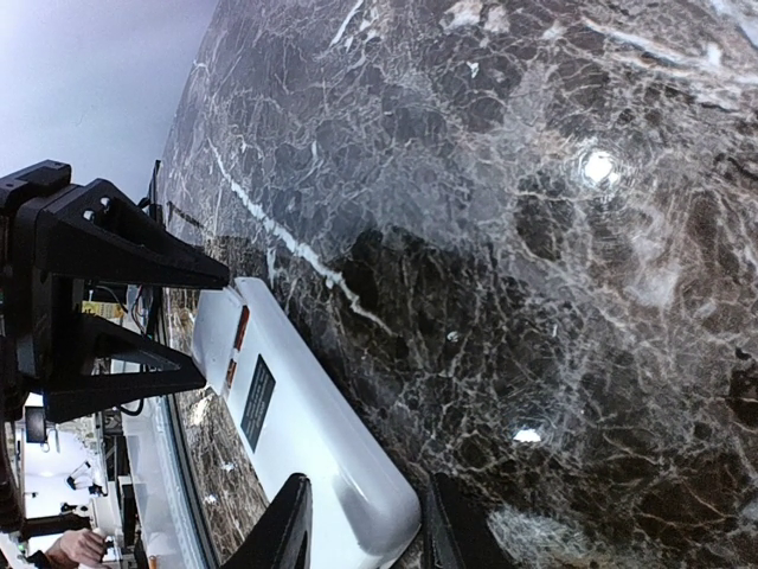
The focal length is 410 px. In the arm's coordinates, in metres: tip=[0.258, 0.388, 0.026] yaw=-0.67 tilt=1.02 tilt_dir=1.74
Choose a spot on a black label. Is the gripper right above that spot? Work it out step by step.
Black label: at (258, 397)
Where the gripper would land: (373, 490)
Gap right in the image ≈ -0.061 m
Gap up in the image ≈ 0.018 m
Image right, in the arm's axes = (cos(yaw), sin(yaw)) = (cos(-0.67), sin(-0.67)) = (0.784, -0.621)
Image up, in the arm's axes = (-sin(yaw), cos(yaw)) = (0.621, 0.784)
Move = gap right × image right + gap up × image up = -0.061 × (0.784, -0.621) + 0.018 × (0.621, 0.784) = (-0.037, 0.052) m
Goal = tip + move = (0.258, 0.388) + (-0.037, 0.052) = (0.221, 0.440) m
Length of the move = √((-0.037)² + 0.052²) = 0.064 m
Lined up (within 0.02 m)? 0.064 ≥ 0.02, so no
